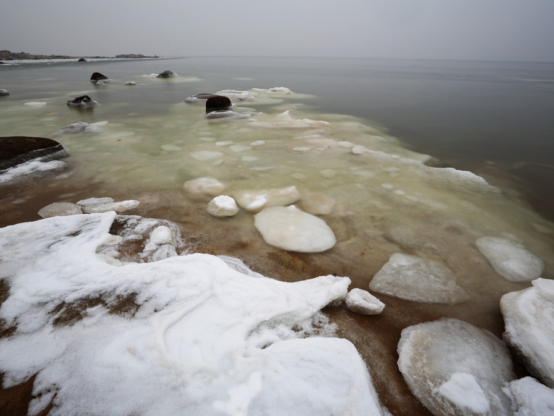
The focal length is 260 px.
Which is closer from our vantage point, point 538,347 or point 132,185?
point 538,347

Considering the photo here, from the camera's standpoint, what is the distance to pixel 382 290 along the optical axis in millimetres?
1783

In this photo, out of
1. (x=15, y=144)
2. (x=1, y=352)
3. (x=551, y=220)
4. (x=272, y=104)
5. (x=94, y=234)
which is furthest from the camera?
(x=272, y=104)

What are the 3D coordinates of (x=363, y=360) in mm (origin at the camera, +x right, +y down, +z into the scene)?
(435, 766, 1312)

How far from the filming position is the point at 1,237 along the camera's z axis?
192 cm

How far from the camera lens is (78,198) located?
2835mm

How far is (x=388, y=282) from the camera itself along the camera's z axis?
6.04 ft

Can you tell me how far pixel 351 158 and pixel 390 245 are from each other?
2185mm

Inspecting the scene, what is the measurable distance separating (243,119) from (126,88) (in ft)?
28.9

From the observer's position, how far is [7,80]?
14272 millimetres

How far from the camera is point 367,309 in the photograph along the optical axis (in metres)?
1.57

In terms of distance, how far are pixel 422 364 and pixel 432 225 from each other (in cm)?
152

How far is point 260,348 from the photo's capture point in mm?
1297

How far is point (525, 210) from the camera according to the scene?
278 centimetres

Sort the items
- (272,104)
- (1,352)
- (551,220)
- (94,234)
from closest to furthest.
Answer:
(1,352) < (94,234) < (551,220) < (272,104)

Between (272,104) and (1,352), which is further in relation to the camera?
(272,104)

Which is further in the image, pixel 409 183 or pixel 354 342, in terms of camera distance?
pixel 409 183

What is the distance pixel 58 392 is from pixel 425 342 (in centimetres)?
172

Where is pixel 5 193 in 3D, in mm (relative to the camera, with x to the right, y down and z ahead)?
(-2860, -150, 2841)

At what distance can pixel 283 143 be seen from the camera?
4.75 meters

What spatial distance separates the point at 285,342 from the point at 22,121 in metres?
7.76

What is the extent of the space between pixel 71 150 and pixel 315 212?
13.3ft

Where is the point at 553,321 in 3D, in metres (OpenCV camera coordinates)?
(1.52, 0.62, 1.41)
